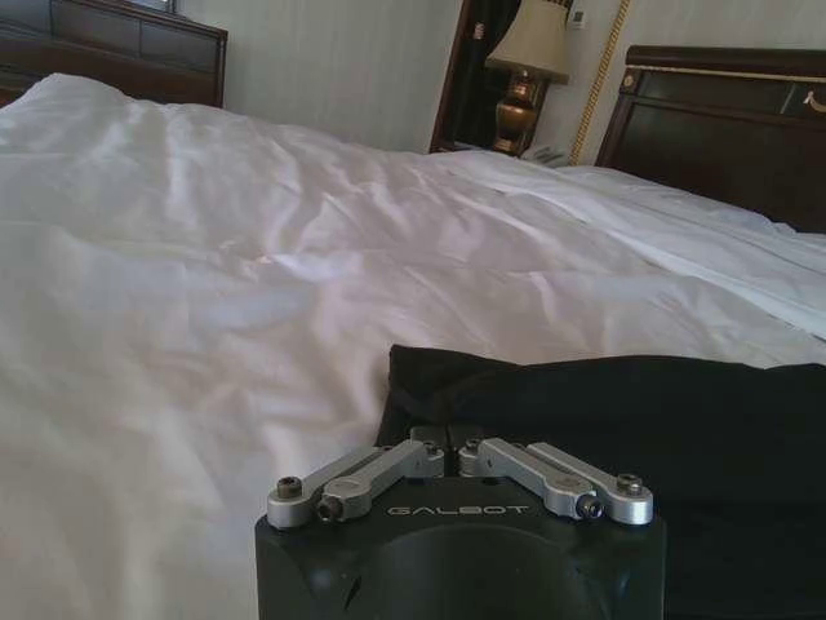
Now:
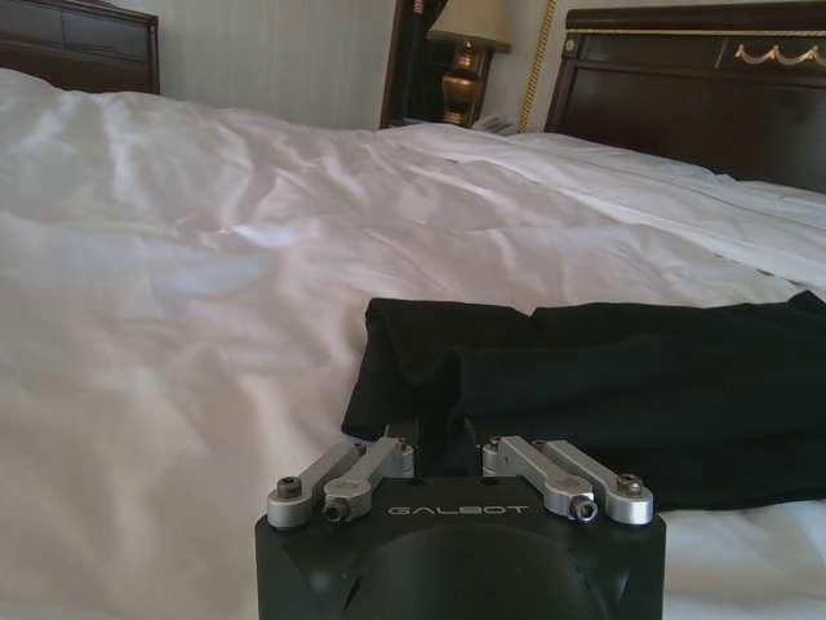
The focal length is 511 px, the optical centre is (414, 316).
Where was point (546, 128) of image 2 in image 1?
[597, 162]
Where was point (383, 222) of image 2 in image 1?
[424, 259]
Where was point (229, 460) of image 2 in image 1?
[243, 522]
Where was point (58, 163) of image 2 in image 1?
[118, 177]
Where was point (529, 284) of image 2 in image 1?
[568, 337]
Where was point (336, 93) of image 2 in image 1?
[390, 112]
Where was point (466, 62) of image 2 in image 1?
[521, 91]
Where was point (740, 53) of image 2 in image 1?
[808, 100]
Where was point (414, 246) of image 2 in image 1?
[453, 288]
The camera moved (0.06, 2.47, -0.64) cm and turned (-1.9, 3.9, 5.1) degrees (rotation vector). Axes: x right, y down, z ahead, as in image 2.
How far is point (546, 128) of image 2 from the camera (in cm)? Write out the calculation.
Same point in image 1: (597, 162)
Lens distortion: small
Corrected for the turn = (597, 162) rotated by (1.9, -3.9, -5.1) degrees = (546, 133)
Parallax in y = 133 − 128 = 5 px, too small to triangulate
Depth ≈ 239.5 cm
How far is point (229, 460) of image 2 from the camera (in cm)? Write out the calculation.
Same point in image 1: (243, 522)
Lens distortion: small
Corrected for the turn = (243, 522) rotated by (1.9, -3.9, -5.1) degrees = (225, 523)
Parallax in y = 523 − 460 = 63 px
Pixels from centre = 523 − 316 = 207 px
Depth = (focal length × move down − pixels from centre × move ahead) ÷ parallax = (511 × 2.47 − 207 × (-0.64)) ÷ 63 = (1262.17 − (-132.48)) ÷ 63 = 1394.65 ÷ 63 = 22.1 cm
